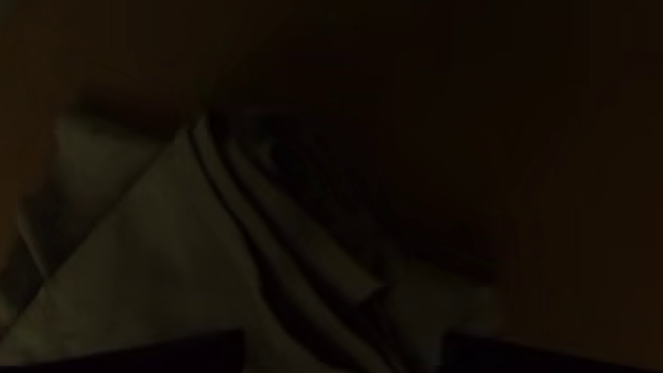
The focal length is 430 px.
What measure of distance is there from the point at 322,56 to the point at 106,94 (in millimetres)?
140

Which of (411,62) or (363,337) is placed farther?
(411,62)

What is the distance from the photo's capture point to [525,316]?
0.187m

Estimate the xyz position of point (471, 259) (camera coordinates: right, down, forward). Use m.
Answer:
(0.068, 0.034, 0.197)

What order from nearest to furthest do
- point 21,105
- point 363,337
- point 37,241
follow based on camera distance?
1. point 363,337
2. point 37,241
3. point 21,105

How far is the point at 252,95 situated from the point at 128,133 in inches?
3.01

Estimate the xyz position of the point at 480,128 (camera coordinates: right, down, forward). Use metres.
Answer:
(0.076, -0.031, 0.210)

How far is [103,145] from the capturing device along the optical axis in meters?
0.220

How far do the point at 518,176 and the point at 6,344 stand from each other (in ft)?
1.065

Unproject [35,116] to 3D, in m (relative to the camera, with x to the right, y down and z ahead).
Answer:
(-0.212, -0.056, 0.249)

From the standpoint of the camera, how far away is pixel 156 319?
0.177 m

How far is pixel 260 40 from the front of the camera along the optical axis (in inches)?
9.25

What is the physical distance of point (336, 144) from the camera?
216 mm

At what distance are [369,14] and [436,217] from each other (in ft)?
0.399

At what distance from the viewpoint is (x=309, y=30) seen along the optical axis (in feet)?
0.764

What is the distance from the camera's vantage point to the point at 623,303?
0.182 metres

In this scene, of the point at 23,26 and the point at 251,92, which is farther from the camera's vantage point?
the point at 23,26

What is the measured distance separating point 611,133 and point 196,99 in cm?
23.6

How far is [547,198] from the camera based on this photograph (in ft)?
0.651

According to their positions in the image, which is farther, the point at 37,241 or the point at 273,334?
the point at 37,241

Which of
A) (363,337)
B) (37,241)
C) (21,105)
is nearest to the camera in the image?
(363,337)

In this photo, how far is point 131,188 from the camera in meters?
0.194

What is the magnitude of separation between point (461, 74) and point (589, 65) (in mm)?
83
